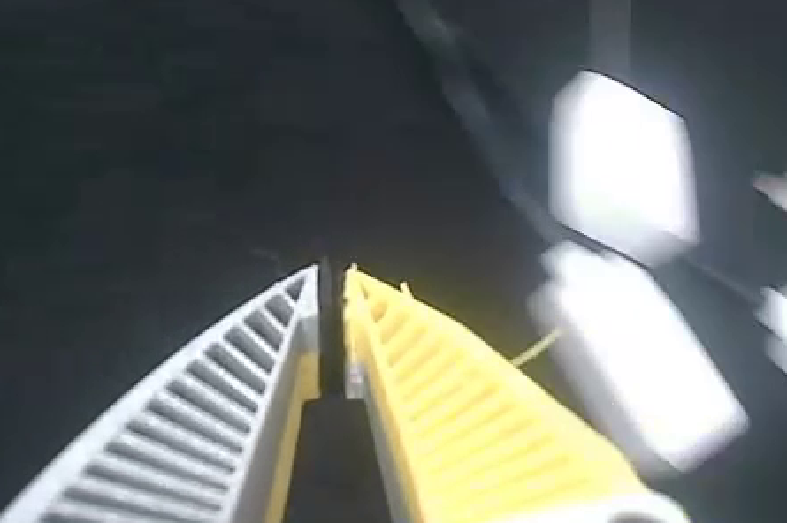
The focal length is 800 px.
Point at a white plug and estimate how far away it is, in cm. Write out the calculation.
Pixel: (644, 377)
Edges: (557, 248), (699, 461)
Size in pixels = sqrt((699 - 557)^2 + (461 - 248)^2) = 256 px
Real size ≈ 6.4 cm
Depth = focal length * real size / size in pixels = 800 * 6.4 / 256 = 20.0 cm
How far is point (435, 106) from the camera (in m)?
0.236
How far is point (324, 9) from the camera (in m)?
0.237
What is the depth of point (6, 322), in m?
0.173
